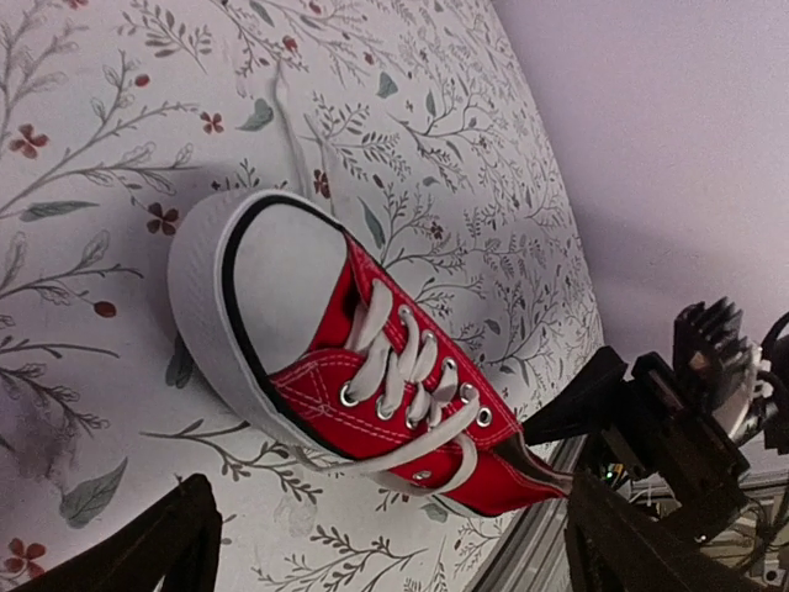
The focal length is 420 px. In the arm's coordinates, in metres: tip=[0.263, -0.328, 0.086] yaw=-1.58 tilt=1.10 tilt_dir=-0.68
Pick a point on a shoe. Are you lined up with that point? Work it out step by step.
Shoe: pixel (305, 336)
Going straight down, the gripper lands at: (228, 470)
Error right in the picture ≈ 0.000 m
Error up in the picture ≈ 0.047 m
Picture right, in the arm's axes = (cos(yaw), sin(yaw)) = (cos(-1.58), sin(-1.58)) = (-0.009, -1.000)
Picture up, in the arm's axes = (-sin(yaw), cos(yaw)) = (1.000, -0.009)
Move = error right × picture right + error up × picture up = 0.000 × (-0.009, -1.000) + 0.047 × (1.000, -0.009) = (0.047, 0.000) m
New position = tip + move = (0.263, -0.328) + (0.047, 0.000) = (0.310, -0.328) m
Length of the move = √(0.047² + 0.000²) = 0.047 m
Lined up (within 0.02 m)? 0.047 ≥ 0.02, so no
